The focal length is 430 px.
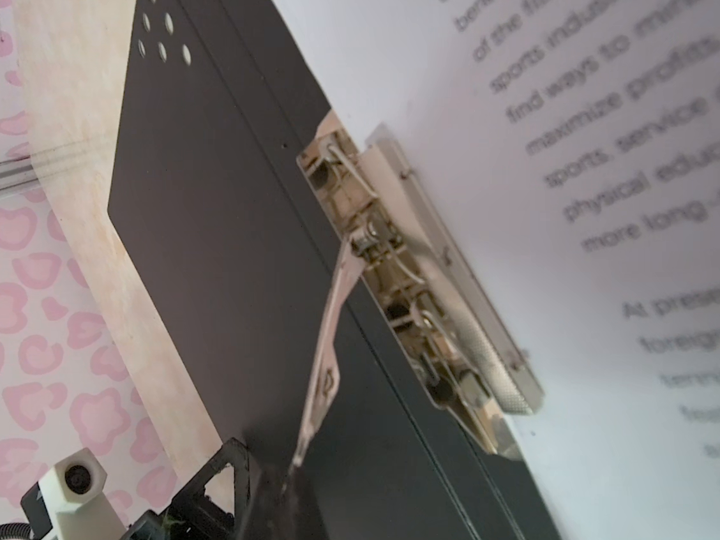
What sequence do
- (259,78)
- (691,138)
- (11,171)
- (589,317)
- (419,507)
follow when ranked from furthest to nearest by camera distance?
1. (11,171)
2. (419,507)
3. (259,78)
4. (589,317)
5. (691,138)

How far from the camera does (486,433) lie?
4.90 inches

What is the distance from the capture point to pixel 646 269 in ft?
0.279

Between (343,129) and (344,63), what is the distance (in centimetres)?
1.6

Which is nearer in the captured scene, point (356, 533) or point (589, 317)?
point (589, 317)

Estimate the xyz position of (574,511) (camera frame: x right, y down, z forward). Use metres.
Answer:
(0.050, 0.054, 0.118)

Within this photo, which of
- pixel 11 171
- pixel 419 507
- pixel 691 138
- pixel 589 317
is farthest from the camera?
pixel 11 171

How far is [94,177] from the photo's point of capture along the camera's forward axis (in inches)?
12.82

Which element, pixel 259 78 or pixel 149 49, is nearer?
pixel 259 78

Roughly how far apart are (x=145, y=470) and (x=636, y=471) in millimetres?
695

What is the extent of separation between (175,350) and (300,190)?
255 millimetres

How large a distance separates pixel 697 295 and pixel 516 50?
4.9cm

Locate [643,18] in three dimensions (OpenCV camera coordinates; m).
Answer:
(0.041, -0.036, 0.071)

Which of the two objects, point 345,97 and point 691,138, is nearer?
point 691,138

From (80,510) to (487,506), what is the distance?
0.274 meters

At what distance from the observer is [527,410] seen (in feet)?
0.367

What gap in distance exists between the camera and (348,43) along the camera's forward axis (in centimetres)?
10.6

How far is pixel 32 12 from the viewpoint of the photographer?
28.5 centimetres

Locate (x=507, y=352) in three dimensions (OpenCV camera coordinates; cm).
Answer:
(3.3, 1.8, 10.9)

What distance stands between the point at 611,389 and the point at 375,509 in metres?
0.129

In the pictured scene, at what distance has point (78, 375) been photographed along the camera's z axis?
1.941 ft

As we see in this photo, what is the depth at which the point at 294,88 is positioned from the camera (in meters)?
0.127

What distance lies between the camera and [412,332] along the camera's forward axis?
12.5cm
